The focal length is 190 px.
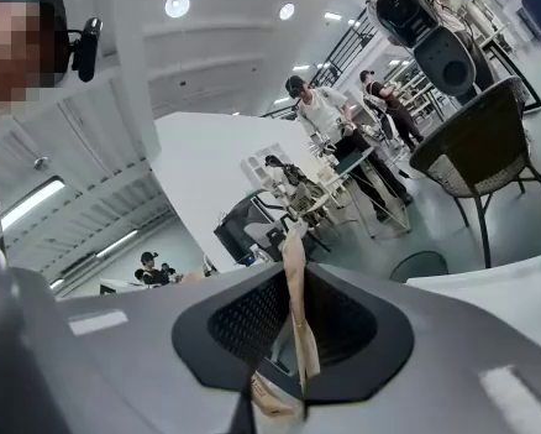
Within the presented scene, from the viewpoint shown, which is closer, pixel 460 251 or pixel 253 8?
pixel 460 251

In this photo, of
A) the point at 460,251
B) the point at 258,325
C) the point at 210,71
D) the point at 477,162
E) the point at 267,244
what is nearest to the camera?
the point at 258,325

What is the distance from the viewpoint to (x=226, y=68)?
4.867m

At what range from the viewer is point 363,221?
1934mm

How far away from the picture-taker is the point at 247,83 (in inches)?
226.15

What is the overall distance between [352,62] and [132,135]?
533.8cm

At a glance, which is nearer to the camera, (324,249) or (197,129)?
(324,249)

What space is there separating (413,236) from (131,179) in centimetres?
353.1

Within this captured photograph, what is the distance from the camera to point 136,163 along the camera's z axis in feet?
8.477

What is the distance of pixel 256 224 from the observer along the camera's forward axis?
1991mm

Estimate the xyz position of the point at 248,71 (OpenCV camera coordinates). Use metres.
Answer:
(-0.943, -4.982, 5.332)

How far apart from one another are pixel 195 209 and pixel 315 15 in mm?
6231

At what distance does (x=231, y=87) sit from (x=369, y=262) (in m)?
6.912

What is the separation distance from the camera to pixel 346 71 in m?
3.890

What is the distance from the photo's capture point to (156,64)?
12.134 feet

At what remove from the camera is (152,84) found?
4165 mm

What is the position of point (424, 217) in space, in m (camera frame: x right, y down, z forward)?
(1.131, 0.054, 1.133)

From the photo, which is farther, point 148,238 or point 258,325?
point 148,238

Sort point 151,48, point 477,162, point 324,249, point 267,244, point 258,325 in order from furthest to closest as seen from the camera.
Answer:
1. point 151,48
2. point 324,249
3. point 267,244
4. point 477,162
5. point 258,325

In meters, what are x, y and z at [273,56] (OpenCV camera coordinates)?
(-0.094, -5.502, 5.041)

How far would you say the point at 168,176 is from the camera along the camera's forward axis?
2557 mm

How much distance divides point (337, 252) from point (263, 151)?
2625mm

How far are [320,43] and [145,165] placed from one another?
6.537 meters
